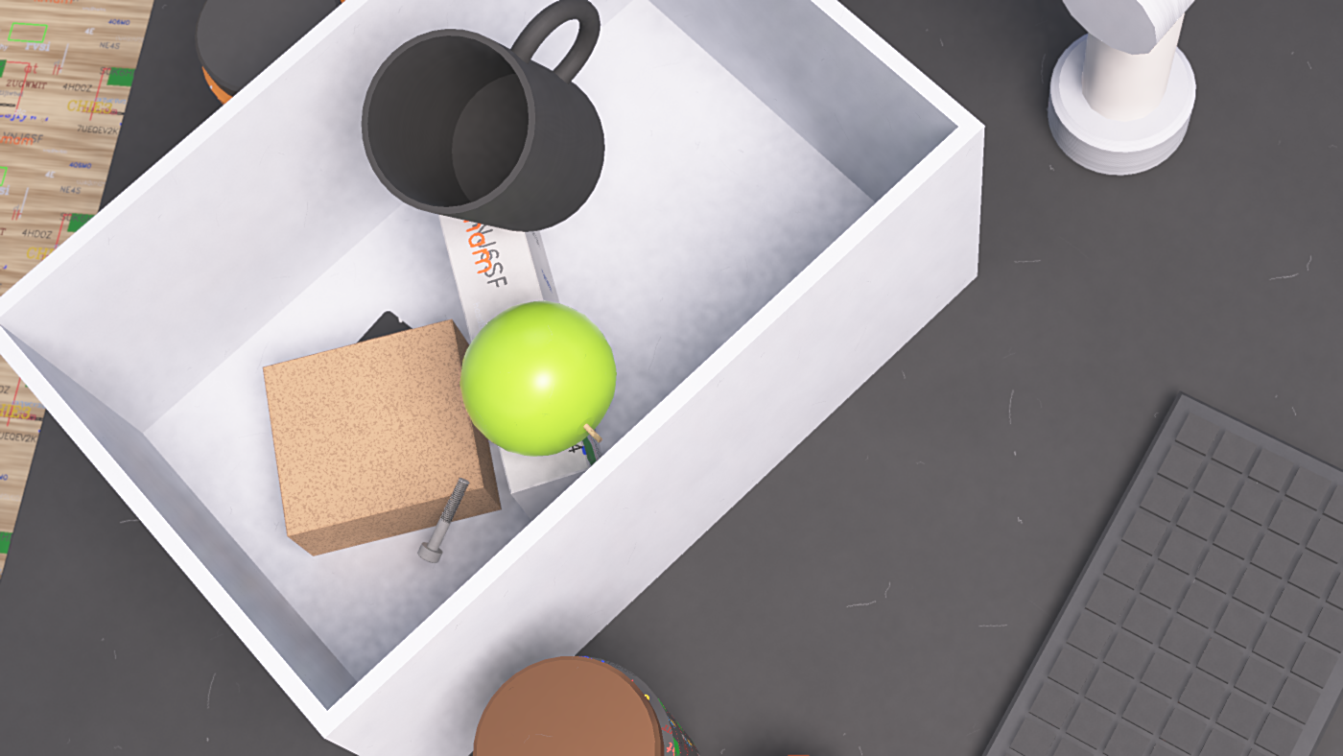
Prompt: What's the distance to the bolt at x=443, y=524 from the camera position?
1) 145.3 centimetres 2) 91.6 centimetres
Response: 2)

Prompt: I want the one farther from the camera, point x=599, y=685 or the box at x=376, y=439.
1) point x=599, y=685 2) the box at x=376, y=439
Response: 2)

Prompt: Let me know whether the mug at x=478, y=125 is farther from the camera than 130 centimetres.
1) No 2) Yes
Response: 1)

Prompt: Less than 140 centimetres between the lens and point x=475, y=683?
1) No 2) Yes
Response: 2)

